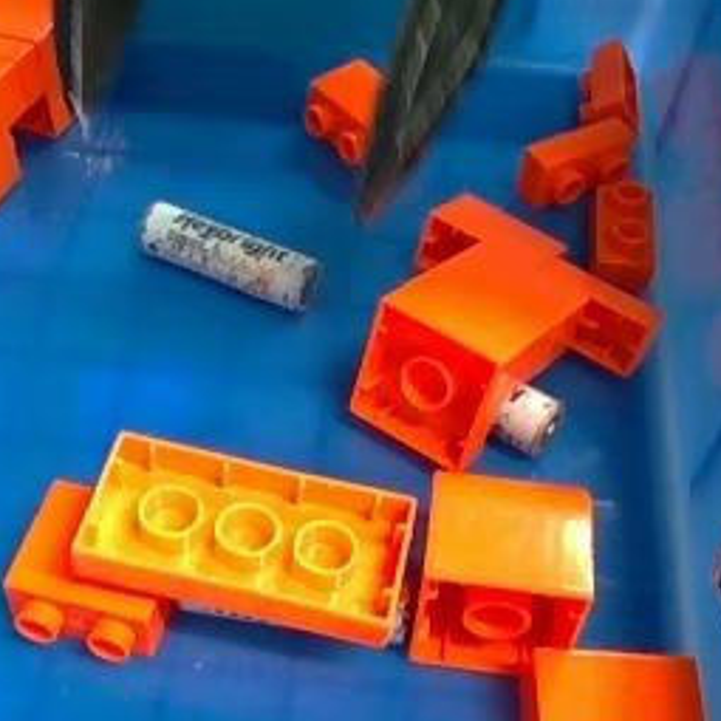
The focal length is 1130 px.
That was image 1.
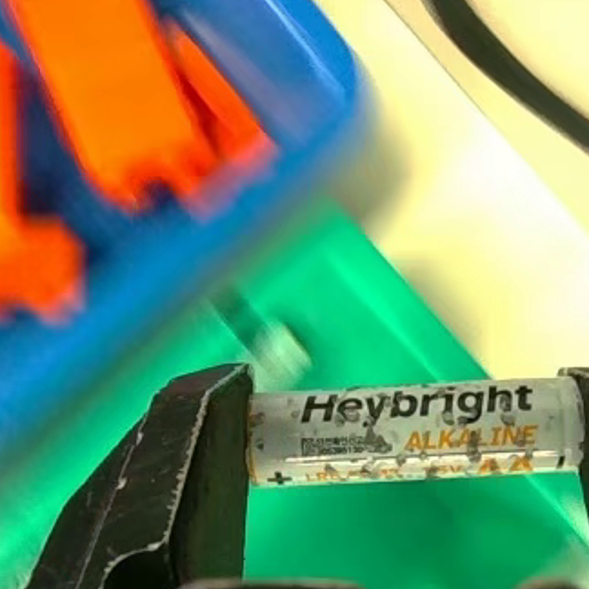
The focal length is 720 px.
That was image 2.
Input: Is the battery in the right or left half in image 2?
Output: Right.
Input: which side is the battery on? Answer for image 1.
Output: Left.
